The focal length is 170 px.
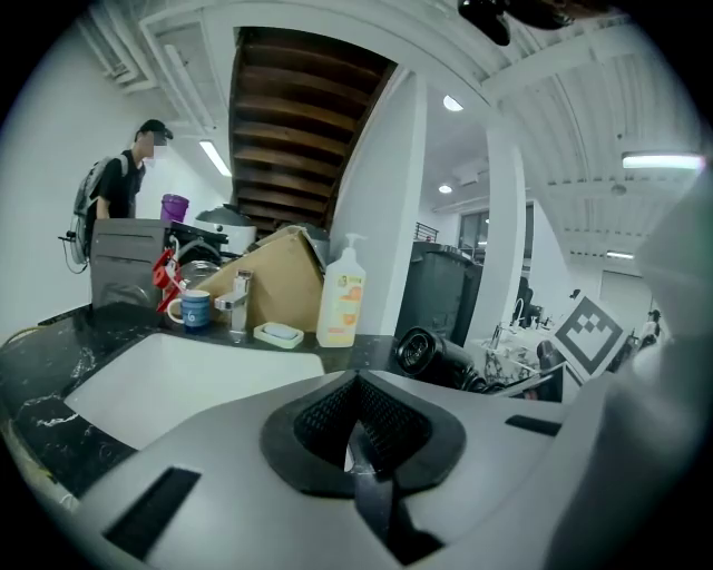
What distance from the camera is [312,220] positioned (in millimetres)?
2385

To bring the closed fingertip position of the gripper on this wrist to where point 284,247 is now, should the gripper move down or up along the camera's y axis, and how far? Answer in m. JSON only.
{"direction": "up", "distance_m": 0.154}

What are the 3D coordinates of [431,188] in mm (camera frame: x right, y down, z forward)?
(2032, -2614, 3911)

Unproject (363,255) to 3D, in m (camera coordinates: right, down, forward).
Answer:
(0.058, -0.221, 1.194)

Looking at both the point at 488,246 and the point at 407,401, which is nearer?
the point at 407,401

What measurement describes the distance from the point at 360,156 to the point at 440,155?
2318 mm

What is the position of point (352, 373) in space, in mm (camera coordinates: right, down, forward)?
(-2, 56, 100)

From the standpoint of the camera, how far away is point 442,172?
10.662 ft

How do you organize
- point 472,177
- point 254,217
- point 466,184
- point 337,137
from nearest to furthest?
point 337,137 < point 254,217 < point 472,177 < point 466,184

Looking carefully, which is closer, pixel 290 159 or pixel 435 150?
pixel 290 159

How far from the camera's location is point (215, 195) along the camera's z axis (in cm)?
263.8

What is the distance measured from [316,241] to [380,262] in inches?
29.21

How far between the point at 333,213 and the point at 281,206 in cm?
76.1

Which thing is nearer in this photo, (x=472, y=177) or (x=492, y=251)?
(x=492, y=251)

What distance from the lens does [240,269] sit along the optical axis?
0.376m

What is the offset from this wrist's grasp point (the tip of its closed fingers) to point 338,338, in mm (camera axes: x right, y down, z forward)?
(-54, 86, 319)

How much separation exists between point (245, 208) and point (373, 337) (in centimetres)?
250.4

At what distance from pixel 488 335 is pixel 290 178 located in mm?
2525

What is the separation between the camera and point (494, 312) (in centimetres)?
99.0

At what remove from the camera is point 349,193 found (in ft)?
5.922

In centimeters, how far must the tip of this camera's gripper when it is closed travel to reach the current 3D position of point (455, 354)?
14.6

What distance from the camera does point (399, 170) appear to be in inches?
33.81

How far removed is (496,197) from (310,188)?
195.0 centimetres

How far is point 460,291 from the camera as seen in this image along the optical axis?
1.128 metres

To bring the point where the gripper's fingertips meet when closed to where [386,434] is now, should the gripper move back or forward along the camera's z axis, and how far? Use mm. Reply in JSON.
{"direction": "back", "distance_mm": 38}

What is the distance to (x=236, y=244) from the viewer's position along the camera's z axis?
1192 millimetres

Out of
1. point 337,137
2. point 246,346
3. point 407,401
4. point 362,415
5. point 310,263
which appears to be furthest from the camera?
point 337,137
